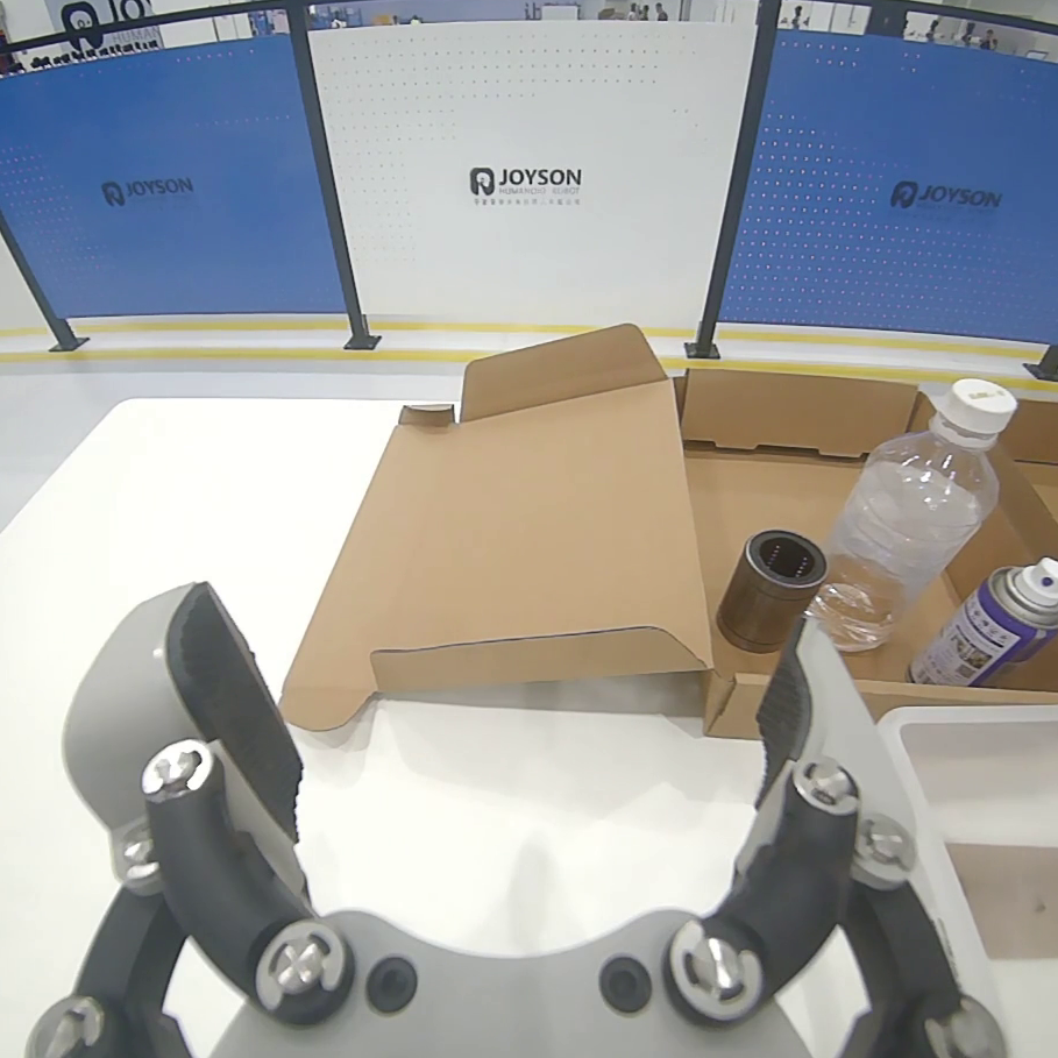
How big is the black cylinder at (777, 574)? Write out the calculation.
Physical size ≈ 8.3 cm
Edges: (741, 649), (798, 534)
Size in pixels = √((798 - 741)² + (649 - 534)²) = 128 px
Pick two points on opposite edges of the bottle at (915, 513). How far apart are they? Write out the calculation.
Physical size ≈ 6.5 cm
Edges: (862, 470), (958, 549)
Size in pixels = √((958 - 862)² + (549 - 470)²) = 124 px
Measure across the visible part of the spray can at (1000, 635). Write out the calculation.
Physical size ≈ 4.3 cm
Edges: (966, 600), (1023, 660)
Size in pixels = √((1023 - 966)² + (660 - 600)²) = 83 px
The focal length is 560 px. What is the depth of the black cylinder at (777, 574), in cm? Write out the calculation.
Depth = focal length × physical size / size in pixels = 560 × 8.3 / 128 = 36.3 cm
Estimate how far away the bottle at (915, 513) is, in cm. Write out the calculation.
Depth = focal length × physical size / size in pixels = 560 × 6.5 / 124 = 29.4 cm
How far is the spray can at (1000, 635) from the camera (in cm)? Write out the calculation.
Depth = focal length × physical size / size in pixels = 560 × 4.3 / 83 = 29.0 cm
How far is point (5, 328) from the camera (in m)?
2.691
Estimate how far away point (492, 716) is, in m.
0.355
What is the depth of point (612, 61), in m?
1.705
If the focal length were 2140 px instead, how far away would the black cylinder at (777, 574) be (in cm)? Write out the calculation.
Depth = focal length × physical size / size in pixels = 2140 × 8.3 / 128 = 138.8 cm
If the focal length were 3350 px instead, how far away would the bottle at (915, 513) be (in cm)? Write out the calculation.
Depth = focal length × physical size / size in pixels = 3350 × 6.5 / 124 = 175.6 cm
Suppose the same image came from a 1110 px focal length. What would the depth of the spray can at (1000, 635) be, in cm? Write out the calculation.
Depth = focal length × physical size / size in pixels = 1110 × 4.3 / 83 = 57.5 cm
